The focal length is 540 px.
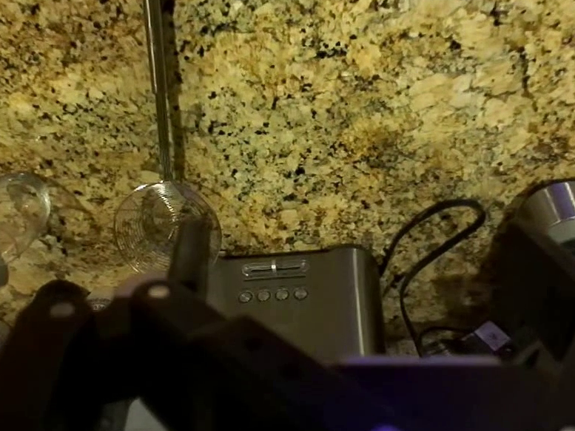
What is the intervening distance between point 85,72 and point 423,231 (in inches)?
18.12

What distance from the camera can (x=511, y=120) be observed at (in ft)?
1.997

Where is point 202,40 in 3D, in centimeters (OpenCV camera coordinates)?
(-8.9, -18.4, 55.9)

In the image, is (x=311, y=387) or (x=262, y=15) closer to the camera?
(x=311, y=387)

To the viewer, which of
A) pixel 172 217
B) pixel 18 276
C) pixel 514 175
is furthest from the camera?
pixel 18 276

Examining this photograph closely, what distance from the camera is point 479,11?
532 millimetres

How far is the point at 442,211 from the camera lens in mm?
698

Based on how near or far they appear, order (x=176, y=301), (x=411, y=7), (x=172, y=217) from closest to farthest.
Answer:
(x=176, y=301)
(x=411, y=7)
(x=172, y=217)

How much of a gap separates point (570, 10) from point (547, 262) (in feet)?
1.599

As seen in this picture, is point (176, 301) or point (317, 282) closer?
point (176, 301)

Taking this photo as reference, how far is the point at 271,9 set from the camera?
536 millimetres

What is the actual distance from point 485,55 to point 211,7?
28.3 centimetres

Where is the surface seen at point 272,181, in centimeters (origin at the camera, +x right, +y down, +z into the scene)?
(-1.9, -4.3, 67.7)

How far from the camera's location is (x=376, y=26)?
0.544 m

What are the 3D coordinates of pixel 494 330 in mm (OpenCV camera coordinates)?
(271, 151, 737)

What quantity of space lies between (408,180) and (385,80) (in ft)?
0.457

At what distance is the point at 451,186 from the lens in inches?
26.42

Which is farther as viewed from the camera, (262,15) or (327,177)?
(327,177)

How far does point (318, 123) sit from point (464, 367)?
21.17 inches

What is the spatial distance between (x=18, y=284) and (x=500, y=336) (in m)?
0.706

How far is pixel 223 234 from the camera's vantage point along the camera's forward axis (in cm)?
74.1

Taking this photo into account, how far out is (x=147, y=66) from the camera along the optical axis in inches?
22.82

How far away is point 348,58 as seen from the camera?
0.568m
